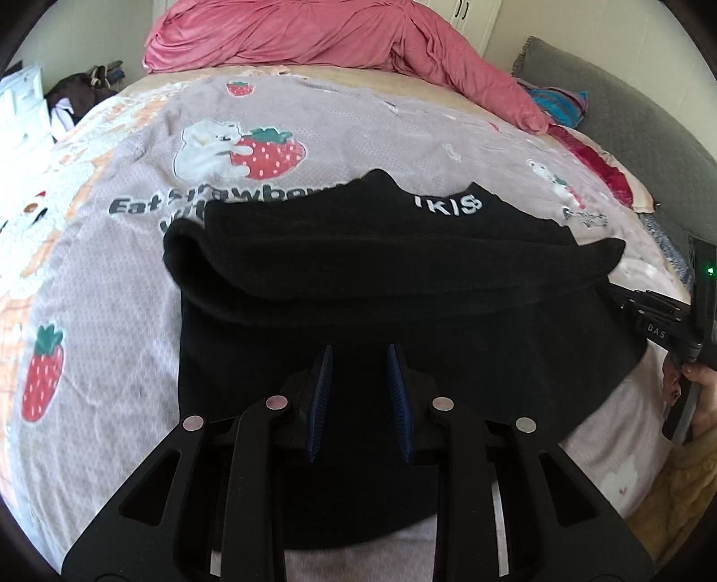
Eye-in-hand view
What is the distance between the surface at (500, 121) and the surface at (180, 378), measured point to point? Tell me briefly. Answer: 41.0 in or so.
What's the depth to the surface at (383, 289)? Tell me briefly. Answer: 6.0 in, roughly.
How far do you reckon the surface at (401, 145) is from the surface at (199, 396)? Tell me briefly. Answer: About 13.8 in apart.
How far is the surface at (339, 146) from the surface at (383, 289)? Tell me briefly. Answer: 8.8 in
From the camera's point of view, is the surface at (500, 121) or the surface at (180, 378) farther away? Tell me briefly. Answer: I'd go with the surface at (500, 121).
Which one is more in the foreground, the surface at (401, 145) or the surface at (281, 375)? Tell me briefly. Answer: The surface at (281, 375) is nearer the lens.
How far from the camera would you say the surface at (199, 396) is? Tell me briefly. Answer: About 4.2 in.
